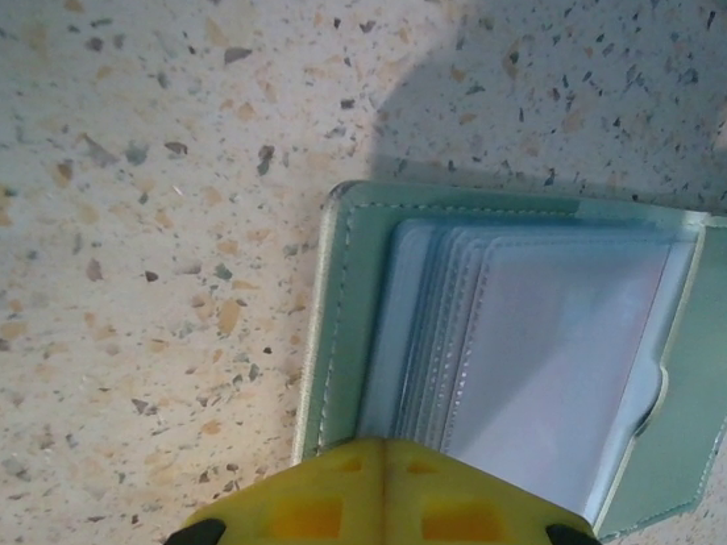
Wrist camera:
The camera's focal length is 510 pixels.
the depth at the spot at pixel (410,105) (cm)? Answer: 8.3 centimetres
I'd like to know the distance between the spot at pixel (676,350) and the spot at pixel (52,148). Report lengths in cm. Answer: 15.1 centimetres
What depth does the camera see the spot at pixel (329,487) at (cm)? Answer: 7.2 centimetres
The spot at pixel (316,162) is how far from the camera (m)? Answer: 0.079 metres
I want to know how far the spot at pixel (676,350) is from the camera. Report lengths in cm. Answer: 13.9 centimetres
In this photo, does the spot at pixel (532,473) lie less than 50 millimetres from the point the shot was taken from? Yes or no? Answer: No
